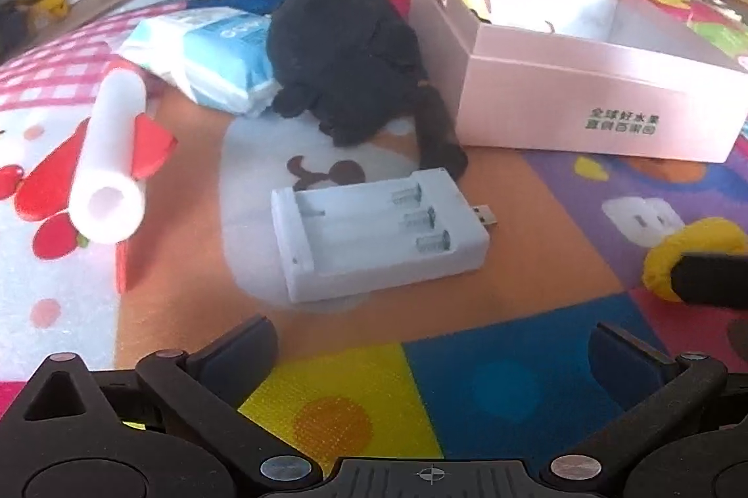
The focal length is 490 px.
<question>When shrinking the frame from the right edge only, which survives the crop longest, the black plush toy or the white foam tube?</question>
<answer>the white foam tube</answer>
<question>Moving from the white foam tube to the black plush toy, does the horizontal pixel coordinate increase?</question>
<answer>yes</answer>
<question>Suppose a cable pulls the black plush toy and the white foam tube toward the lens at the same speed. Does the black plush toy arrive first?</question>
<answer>no</answer>
